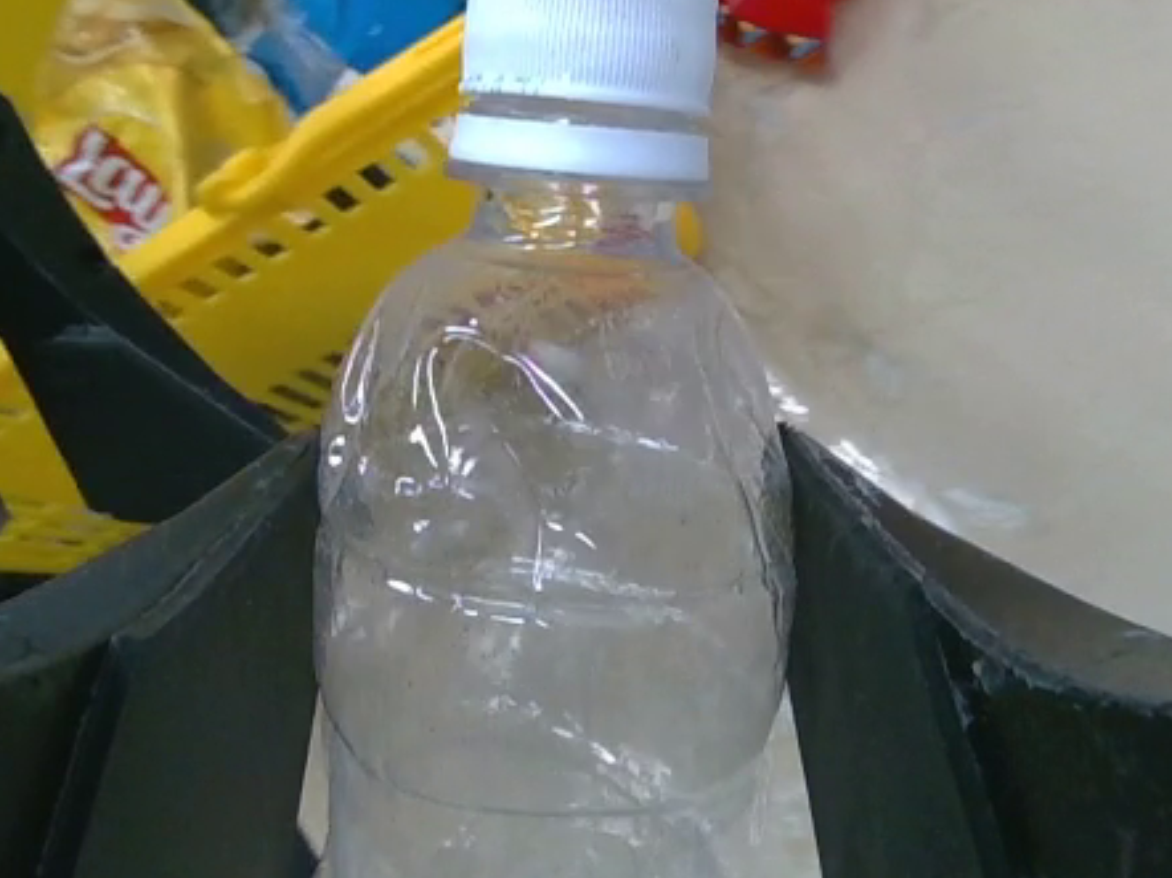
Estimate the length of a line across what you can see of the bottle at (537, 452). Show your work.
Real size ≈ 5.5 cm
Edge pixels: (322, 452), (778, 452)
Size in pixels = 778 - 322 = 456 px
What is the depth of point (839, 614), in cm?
11.1
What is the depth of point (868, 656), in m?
0.100
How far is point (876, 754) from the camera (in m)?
0.098
